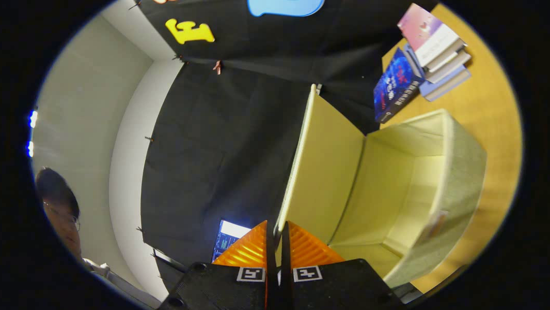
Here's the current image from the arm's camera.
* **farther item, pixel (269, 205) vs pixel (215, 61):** pixel (215, 61)
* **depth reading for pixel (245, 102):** 113.9 cm
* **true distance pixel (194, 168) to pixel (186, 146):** 20.9 cm
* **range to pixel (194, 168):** 109.9 cm
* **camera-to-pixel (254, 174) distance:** 104.8 cm
